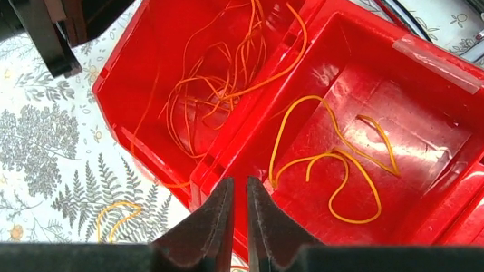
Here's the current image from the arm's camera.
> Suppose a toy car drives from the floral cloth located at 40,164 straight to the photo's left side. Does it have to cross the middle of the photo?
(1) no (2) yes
1
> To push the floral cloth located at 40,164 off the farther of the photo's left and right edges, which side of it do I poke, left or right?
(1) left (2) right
1
